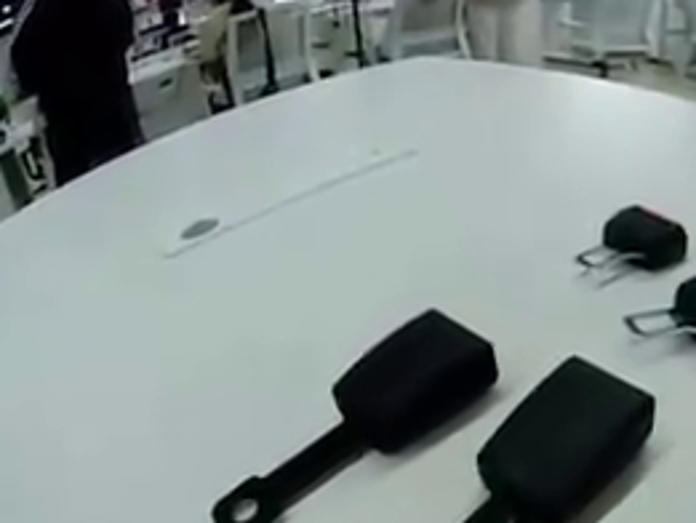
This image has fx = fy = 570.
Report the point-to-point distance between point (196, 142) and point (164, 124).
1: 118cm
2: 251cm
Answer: 2
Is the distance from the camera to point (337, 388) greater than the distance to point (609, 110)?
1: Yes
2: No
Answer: 2
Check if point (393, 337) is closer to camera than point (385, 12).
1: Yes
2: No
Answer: 1
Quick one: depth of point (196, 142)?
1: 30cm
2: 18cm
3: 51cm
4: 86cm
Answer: 4
